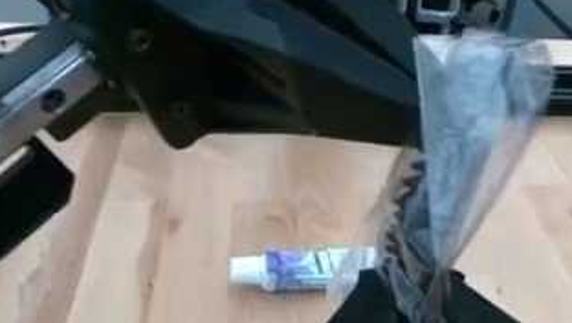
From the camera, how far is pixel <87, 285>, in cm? 38.0 cm
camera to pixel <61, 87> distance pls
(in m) 0.143 m
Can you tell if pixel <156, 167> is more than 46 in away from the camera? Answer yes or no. no
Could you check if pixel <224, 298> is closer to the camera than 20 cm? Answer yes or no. no
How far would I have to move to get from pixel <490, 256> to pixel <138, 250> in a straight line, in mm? 243 mm
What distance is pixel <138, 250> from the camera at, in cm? 40.6 cm
